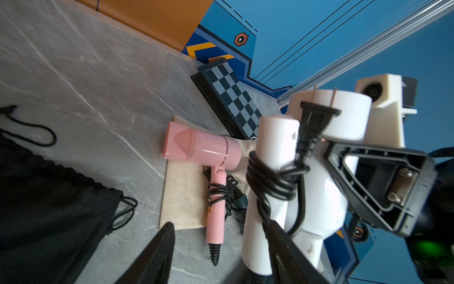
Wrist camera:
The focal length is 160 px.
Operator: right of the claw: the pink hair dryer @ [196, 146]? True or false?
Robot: False.
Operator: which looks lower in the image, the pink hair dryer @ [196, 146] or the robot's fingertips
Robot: The robot's fingertips.
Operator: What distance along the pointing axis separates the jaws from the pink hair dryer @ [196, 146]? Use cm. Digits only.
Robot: 19.6
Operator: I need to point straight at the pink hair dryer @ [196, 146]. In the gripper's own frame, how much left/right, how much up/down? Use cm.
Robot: 4.8 left / 5.6 down
